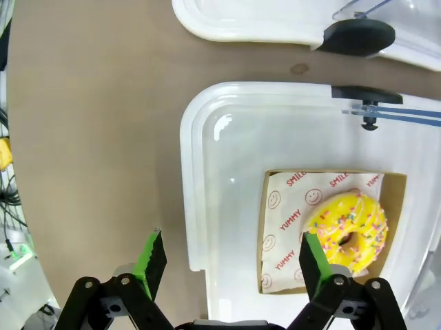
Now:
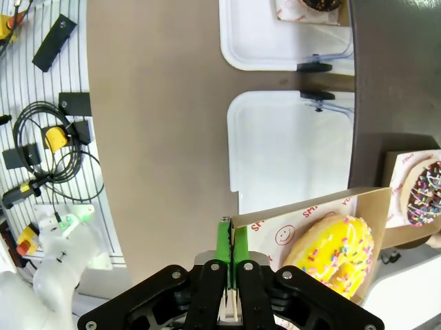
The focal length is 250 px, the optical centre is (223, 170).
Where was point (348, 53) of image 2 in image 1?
[411, 28]
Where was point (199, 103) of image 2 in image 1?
[138, 107]
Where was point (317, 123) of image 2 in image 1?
[361, 151]
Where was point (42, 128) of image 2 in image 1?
out of view
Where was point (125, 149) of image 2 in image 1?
[42, 178]
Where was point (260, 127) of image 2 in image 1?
[250, 155]
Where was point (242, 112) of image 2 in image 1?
[212, 124]
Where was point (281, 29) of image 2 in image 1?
out of view
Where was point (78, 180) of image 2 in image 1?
hidden
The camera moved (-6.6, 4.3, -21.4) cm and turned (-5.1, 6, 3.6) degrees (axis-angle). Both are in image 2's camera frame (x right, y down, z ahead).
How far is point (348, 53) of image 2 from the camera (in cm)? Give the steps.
In image 1: (411, 28)
Lens distortion: too large to triangulate
Depth ≈ 39.5 cm
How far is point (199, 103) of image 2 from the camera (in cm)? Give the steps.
In image 1: (138, 107)
Lens distortion: too large to triangulate
Depth ≈ 42.5 cm
